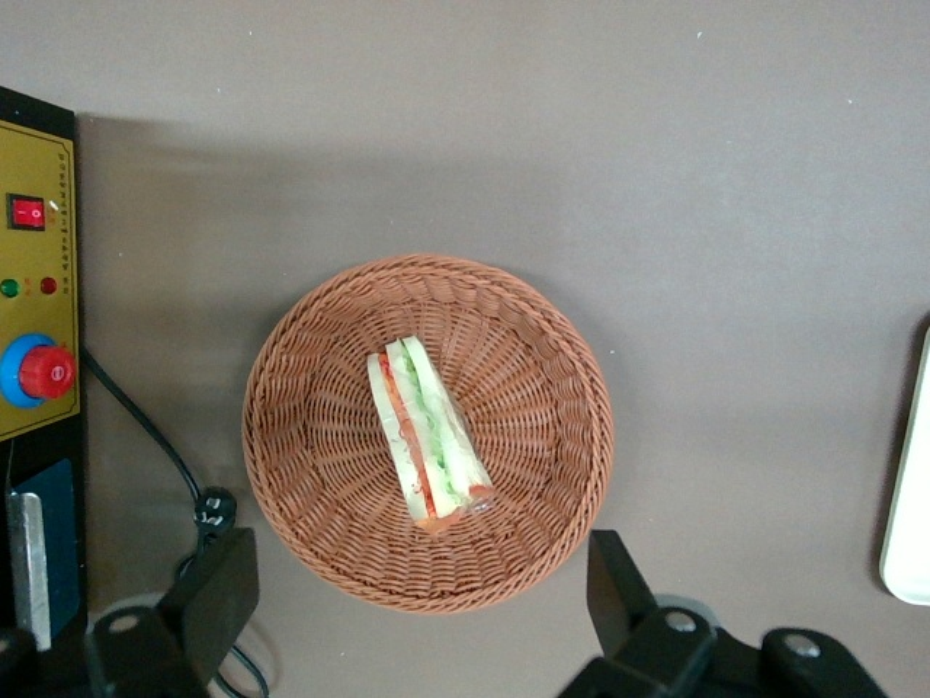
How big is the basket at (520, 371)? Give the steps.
True size ≈ 29.0 cm
Edges: (243, 434), (612, 434)
Apparent size = 612 - 243 = 369 px
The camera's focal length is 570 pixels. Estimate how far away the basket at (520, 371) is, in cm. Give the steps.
Distance from the camera = focal length · true size / apparent size = 570 · 29.0 / 369 = 44.8 cm
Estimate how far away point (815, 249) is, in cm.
45.3
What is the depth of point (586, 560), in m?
0.508
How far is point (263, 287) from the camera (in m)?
0.484
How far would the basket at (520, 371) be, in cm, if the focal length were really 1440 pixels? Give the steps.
Distance from the camera = focal length · true size / apparent size = 1440 · 29.0 / 369 = 113.2 cm
